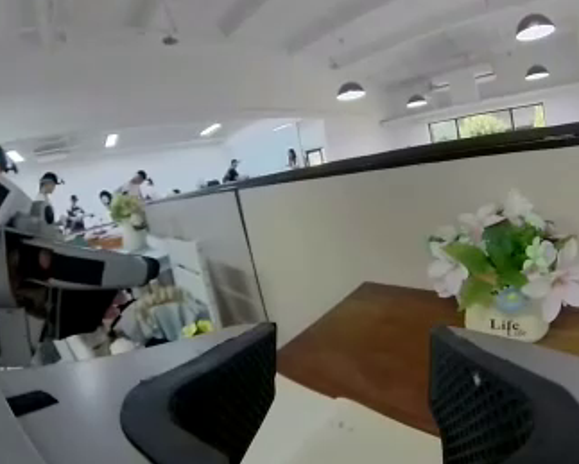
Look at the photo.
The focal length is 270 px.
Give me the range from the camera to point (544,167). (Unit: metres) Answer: The depth of point (544,167) is 0.28 m.
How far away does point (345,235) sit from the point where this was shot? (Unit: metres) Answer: From the viewpoint of this photo, point (345,235) is 0.62 m away.
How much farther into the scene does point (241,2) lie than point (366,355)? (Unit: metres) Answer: The depth of point (241,2) minus the depth of point (366,355) comes out to 2.70 m.
